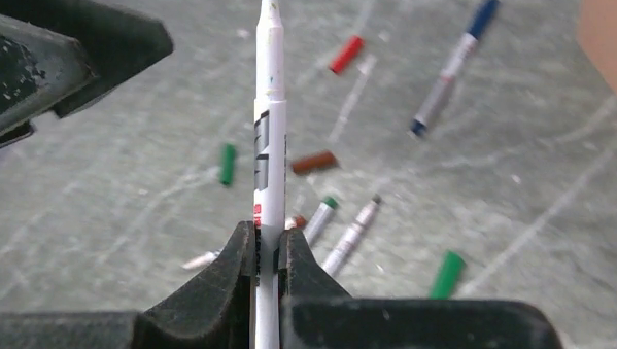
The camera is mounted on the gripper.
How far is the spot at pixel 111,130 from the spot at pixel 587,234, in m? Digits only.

0.525

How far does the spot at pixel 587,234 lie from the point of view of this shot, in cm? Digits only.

30.8

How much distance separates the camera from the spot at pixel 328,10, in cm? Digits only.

49.6

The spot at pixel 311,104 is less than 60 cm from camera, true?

yes

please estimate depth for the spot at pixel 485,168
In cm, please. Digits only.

35.4

